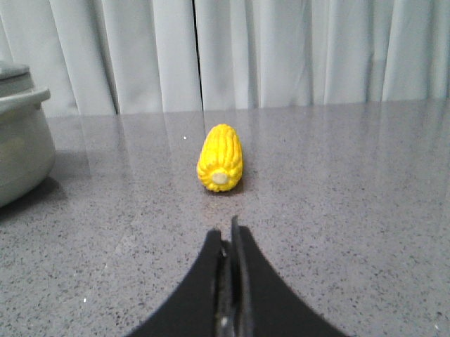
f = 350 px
How far would the fingers have to move in a straight line to touch the yellow corn at (x=221, y=161)?
1: 41.2 cm
2: 25.5 cm
2: 25.5 cm
fingers to the pot handle at (x=33, y=96) how far
1: 13.2 cm
2: 31.2 cm
3: 47.8 cm
4: 20.3 cm
2: 31.2 cm
